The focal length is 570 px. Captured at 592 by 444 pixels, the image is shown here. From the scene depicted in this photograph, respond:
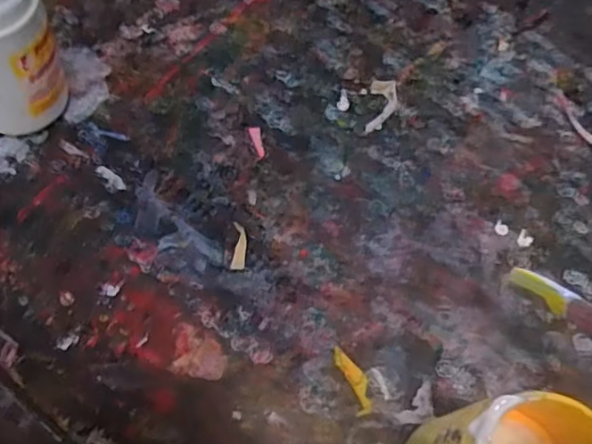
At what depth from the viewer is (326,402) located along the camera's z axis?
48.1 cm

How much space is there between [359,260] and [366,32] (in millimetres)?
292

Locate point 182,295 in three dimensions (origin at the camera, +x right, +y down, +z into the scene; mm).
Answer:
(-103, 67, 505)

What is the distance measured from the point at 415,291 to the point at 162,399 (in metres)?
0.25

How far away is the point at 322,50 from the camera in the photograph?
66.8cm

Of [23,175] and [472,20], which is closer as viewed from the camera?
[23,175]

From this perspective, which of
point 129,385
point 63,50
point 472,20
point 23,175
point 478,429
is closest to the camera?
point 478,429

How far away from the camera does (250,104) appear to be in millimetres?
619

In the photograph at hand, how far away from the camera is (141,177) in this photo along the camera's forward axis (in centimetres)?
55.5

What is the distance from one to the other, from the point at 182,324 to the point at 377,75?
35.5 cm

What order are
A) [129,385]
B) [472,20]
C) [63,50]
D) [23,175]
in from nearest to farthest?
[129,385], [23,175], [63,50], [472,20]

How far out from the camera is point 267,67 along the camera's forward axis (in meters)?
0.65

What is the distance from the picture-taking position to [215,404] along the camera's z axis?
18.26 inches

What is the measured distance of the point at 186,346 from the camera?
0.48 m

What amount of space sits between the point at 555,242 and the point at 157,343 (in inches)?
15.59

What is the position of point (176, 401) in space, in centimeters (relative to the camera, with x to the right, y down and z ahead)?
(-10.1, 15.2, 46.2)

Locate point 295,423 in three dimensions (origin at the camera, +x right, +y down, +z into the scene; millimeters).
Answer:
(-1, 168, 469)

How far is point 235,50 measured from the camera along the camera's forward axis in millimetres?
653

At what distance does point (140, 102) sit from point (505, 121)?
1.284ft

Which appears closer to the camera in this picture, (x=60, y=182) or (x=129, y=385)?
(x=129, y=385)

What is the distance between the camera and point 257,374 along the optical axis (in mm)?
481

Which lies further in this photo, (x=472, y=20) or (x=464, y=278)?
(x=472, y=20)

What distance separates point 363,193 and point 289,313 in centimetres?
14.9
